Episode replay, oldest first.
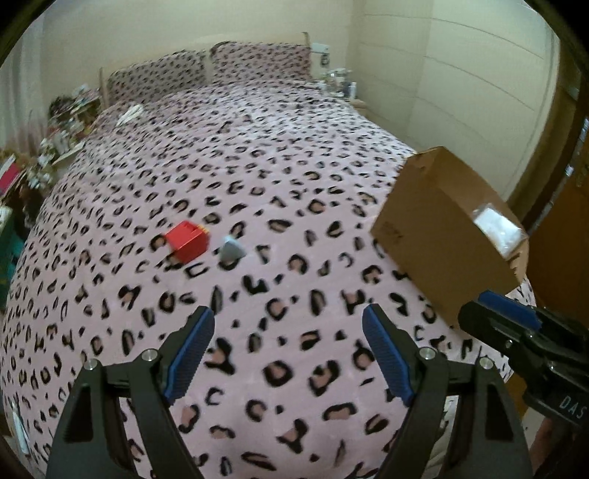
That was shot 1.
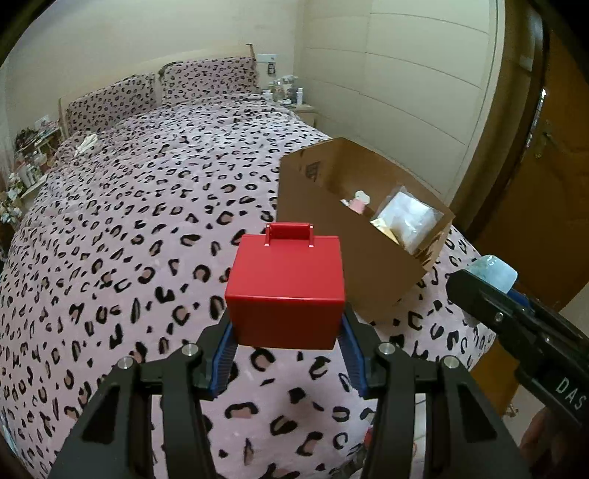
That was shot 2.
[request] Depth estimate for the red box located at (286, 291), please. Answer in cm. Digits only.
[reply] 8.6
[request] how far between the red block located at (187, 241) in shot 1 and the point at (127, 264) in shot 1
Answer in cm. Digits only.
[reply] 13.6
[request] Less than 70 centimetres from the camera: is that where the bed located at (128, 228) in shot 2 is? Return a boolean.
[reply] True
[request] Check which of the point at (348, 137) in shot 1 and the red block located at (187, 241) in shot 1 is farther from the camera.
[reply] point at (348, 137) in shot 1
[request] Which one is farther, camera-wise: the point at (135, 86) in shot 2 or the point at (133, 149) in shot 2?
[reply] point at (135, 86) in shot 2
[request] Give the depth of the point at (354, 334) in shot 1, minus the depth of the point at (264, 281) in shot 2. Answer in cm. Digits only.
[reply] 19.4
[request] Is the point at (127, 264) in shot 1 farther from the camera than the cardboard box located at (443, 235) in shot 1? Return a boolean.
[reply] True
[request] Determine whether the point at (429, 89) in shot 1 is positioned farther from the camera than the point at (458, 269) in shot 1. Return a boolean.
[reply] True
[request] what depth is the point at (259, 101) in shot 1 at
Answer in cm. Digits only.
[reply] 93.3
